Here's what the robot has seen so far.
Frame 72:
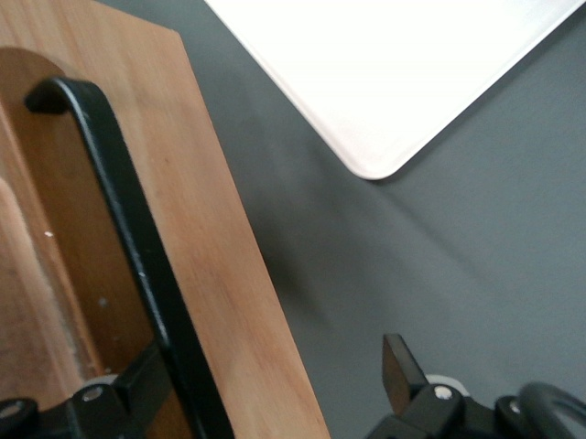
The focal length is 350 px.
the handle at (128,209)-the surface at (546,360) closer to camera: the handle at (128,209)
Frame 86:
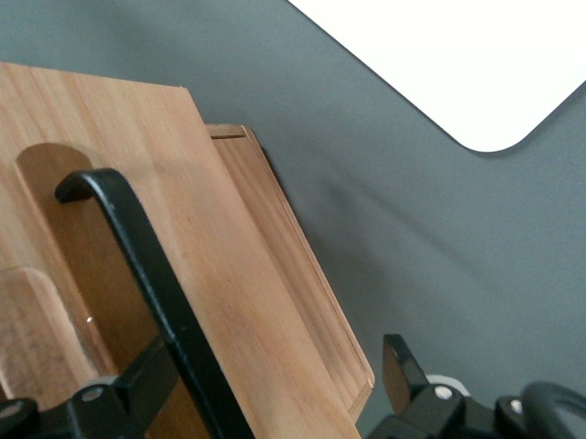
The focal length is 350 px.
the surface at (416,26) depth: 30.6 centimetres
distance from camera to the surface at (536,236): 29.8 centimetres
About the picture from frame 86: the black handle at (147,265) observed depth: 12.4 centimetres
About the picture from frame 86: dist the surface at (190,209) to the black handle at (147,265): 8.2 centimetres
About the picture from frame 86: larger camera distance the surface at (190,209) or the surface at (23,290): the surface at (190,209)
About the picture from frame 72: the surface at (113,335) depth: 15.2 centimetres
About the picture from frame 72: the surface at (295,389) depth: 19.3 centimetres
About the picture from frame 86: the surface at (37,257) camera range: 14.3 centimetres
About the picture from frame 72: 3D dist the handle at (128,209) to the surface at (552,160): 30.8 centimetres
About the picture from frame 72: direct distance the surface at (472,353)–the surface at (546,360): 5.9 centimetres
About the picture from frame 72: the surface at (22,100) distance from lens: 14.1 centimetres
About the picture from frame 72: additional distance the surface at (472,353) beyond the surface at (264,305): 13.8 centimetres
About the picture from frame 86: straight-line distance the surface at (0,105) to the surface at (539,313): 39.9 centimetres
